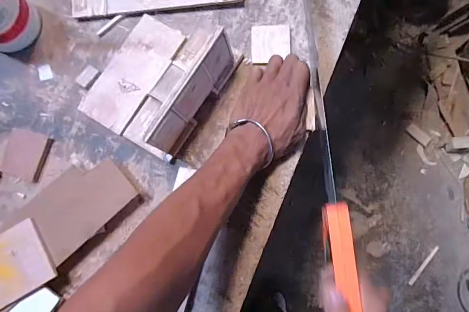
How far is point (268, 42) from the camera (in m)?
0.44
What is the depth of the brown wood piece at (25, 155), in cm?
41.9
